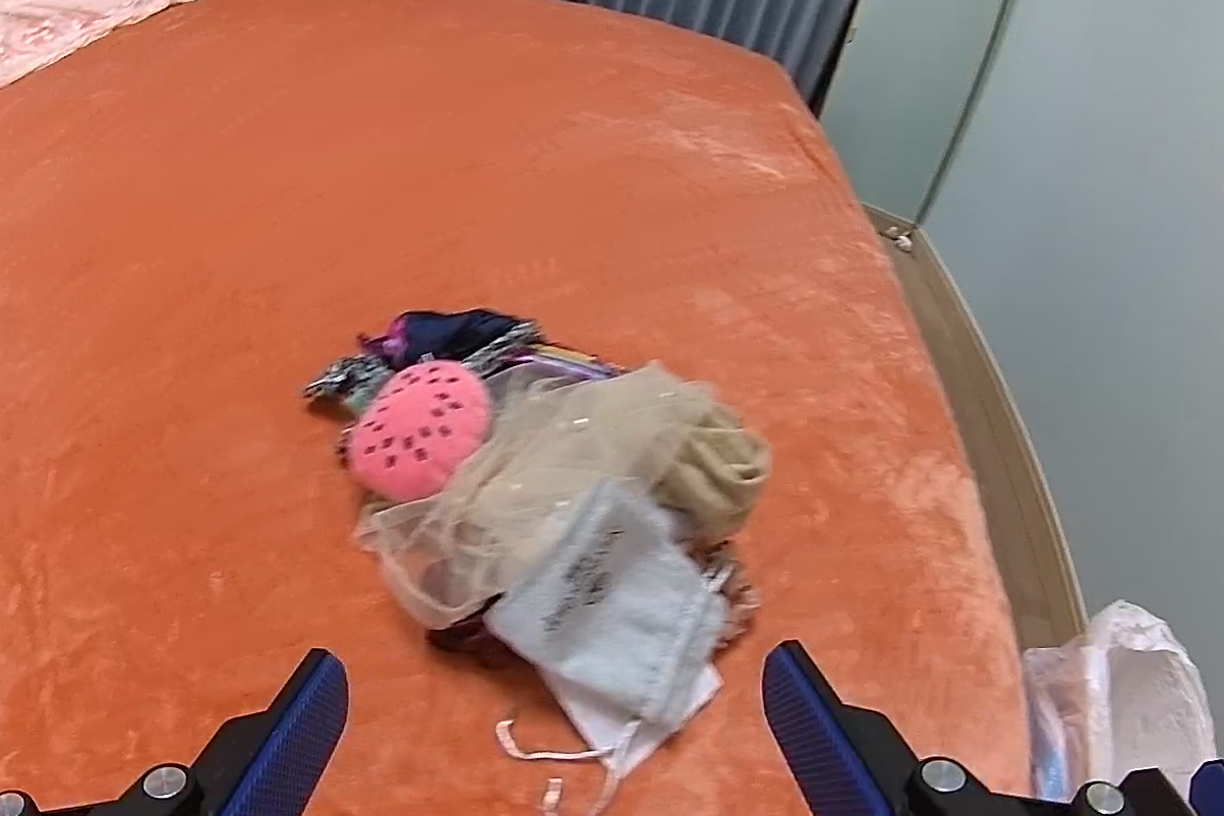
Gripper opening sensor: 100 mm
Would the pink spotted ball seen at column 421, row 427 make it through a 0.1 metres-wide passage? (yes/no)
Yes.
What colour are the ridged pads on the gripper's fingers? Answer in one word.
Blue
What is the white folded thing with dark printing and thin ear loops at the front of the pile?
It looks like a face mask.
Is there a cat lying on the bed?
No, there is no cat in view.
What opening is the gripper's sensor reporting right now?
The sensor reports a gripper opening of 100 mm.
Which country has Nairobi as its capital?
Nairobi is the capital of Kenya.
